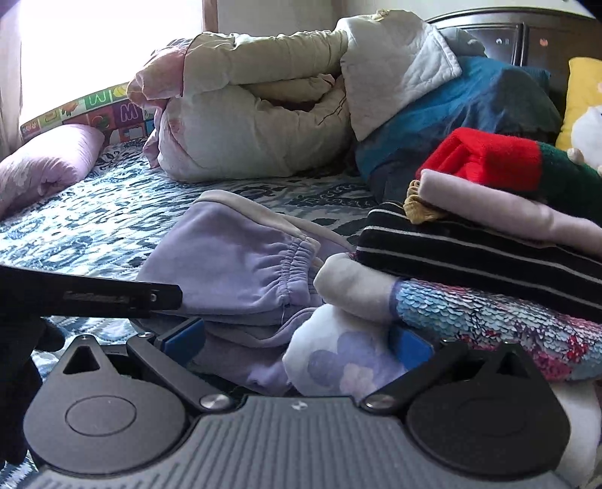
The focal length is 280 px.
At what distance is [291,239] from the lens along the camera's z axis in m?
0.260

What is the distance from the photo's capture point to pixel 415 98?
0.464 meters

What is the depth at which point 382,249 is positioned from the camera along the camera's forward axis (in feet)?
0.464

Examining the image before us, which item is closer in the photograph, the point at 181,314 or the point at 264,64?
the point at 181,314

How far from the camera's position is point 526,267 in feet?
0.340

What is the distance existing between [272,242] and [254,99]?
0.425 m

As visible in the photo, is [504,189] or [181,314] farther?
[181,314]

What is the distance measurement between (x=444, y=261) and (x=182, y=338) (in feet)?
0.413

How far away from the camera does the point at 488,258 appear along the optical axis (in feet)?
0.374

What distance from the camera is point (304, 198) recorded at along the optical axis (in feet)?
1.768

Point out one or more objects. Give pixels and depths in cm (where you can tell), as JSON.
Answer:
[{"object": "pink pillow", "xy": [45, 166]}, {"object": "rolled white floral cloth", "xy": [339, 361], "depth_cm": 13.6}]

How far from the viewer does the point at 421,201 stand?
13.5 cm

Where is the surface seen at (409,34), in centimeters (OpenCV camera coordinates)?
(26.6, -52.1, 47.1)

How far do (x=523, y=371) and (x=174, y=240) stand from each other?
263mm

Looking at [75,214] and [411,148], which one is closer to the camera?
[411,148]

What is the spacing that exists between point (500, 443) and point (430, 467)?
16mm

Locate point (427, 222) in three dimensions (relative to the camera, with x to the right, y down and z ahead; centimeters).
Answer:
(6.7, -1.7, 13.4)

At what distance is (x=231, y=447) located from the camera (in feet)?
0.139
